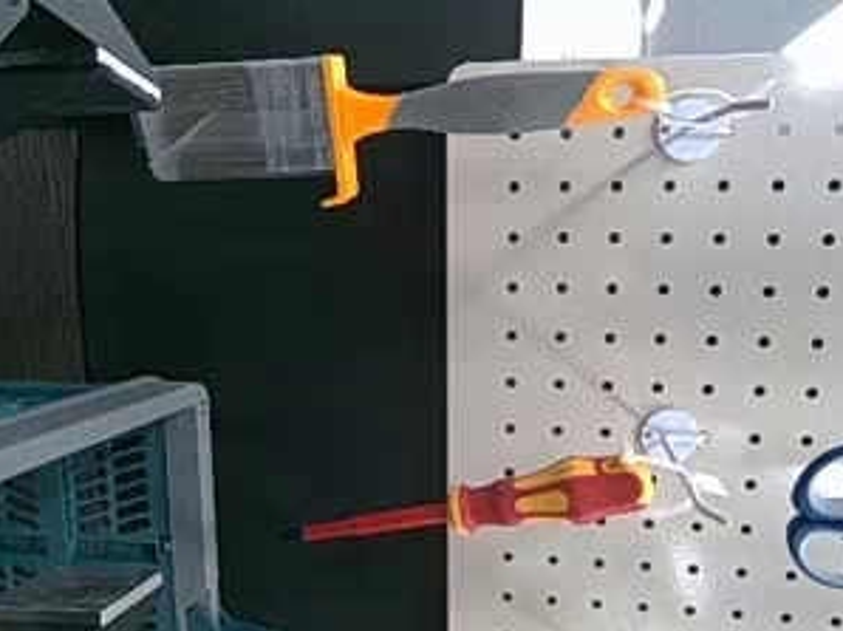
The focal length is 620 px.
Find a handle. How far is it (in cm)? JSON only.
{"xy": [584, 488], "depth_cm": 29.4}
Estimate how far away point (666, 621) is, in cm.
38.9
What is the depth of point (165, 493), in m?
0.31
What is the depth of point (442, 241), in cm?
37.7
